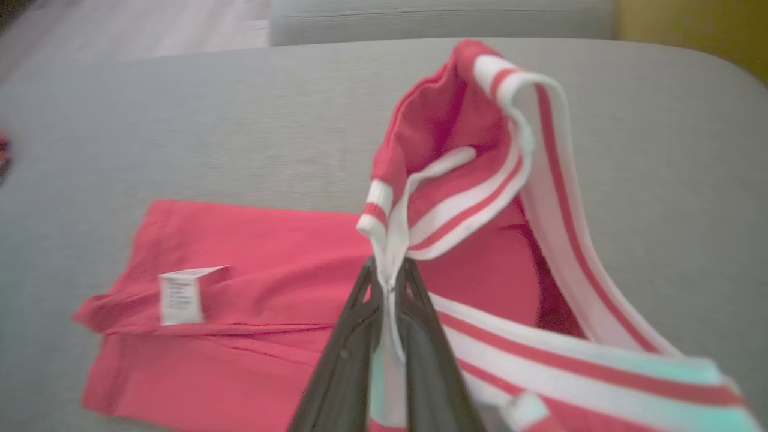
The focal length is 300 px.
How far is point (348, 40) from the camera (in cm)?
46.3
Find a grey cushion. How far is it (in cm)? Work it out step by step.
Location: (308, 21)
Endpoints: (270, 22), (613, 22)
Span in the image = 613 - 270 = 343 px
Physical span ≈ 53.0 cm
Depth = focal length * physical span / span in the image = 300 * 53.0 / 343 = 46.4 cm
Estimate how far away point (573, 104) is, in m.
0.263
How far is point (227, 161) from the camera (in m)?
0.265
